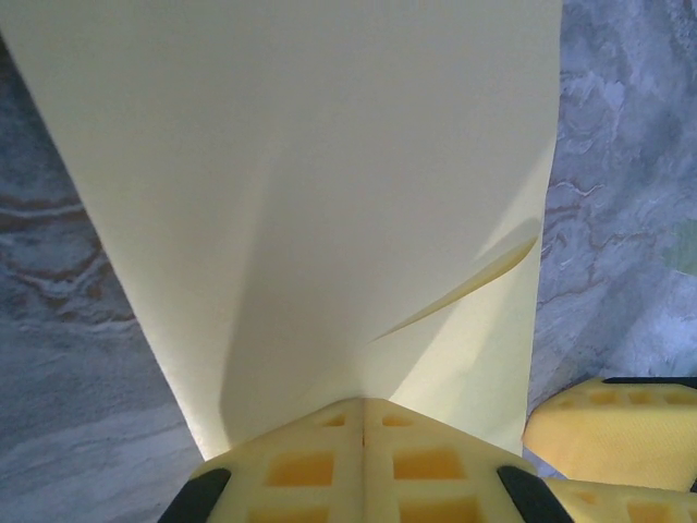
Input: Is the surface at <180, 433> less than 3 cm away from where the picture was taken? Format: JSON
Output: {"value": false}
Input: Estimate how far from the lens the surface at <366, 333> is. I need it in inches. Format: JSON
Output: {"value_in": 3.4}
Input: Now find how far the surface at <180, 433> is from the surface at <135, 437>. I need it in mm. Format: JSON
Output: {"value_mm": 7}
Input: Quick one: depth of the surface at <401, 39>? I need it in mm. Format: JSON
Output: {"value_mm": 69}
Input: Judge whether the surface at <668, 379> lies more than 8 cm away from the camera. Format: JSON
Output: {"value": true}
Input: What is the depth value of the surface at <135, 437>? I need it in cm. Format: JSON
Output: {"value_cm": 6.4}
